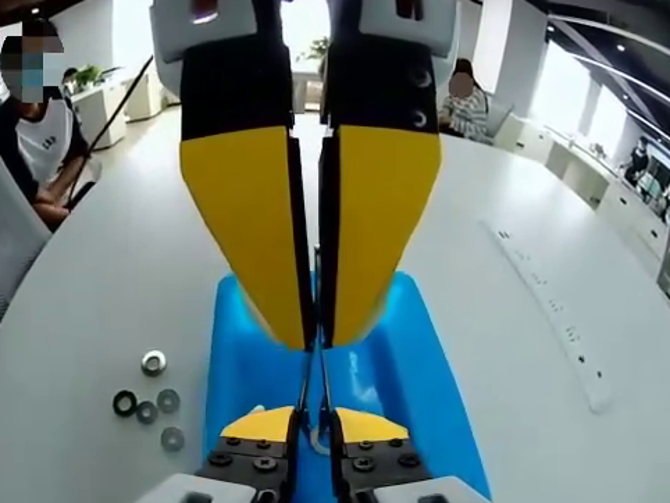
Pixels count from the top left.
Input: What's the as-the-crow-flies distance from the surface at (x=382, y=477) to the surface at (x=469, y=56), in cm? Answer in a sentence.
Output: In the real scene, the surface at (x=382, y=477) and the surface at (x=469, y=56) are separated by 472.1 centimeters, point to point.
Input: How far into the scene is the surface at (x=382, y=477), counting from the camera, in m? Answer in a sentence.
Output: From where the picture was taken, the surface at (x=382, y=477) is about 0.058 meters away.
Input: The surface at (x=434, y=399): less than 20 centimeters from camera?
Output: yes
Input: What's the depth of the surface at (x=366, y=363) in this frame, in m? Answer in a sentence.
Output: In this image, the depth of the surface at (x=366, y=363) is roughly 0.188 meters.
